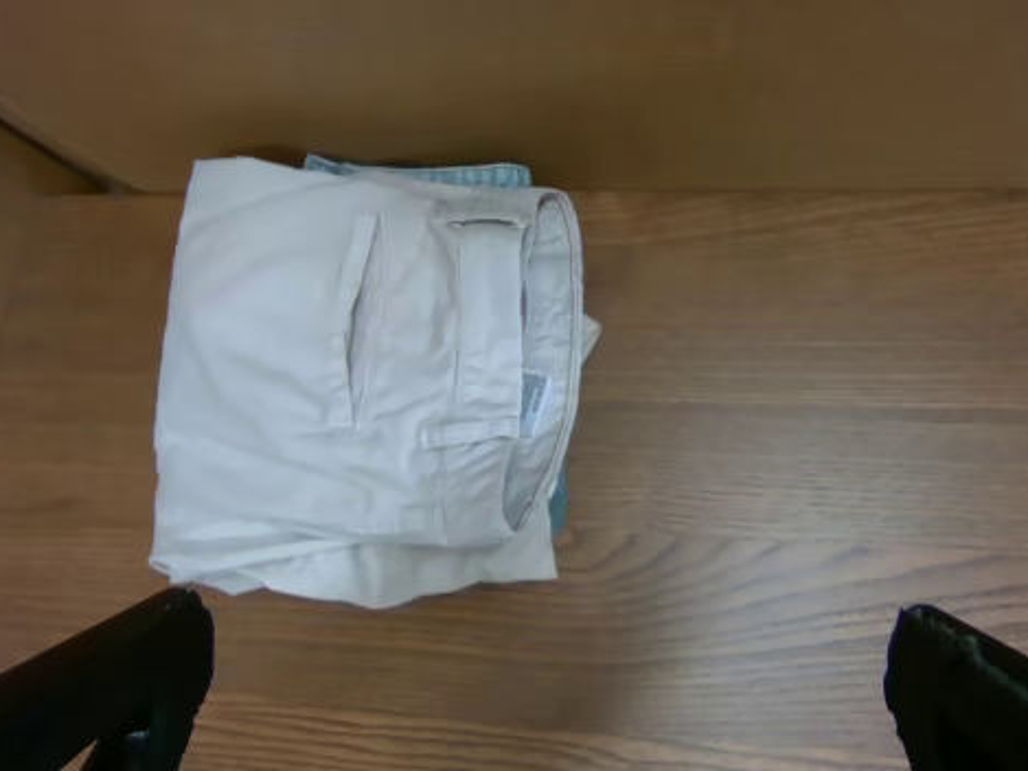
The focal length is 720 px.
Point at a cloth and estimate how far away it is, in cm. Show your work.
Location: (369, 377)
Endpoints: (348, 601), (390, 174)
Span in the image = sqrt((390 - 348)^2 + (601 - 174)^2) = 429 px
Actual span ≈ 26.8 cm
Distance from the camera = focal length * actual span / span in the image = 720 * 26.8 / 429 = 45.0 cm
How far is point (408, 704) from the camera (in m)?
0.448
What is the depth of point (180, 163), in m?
0.532
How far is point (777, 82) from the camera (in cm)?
39.8
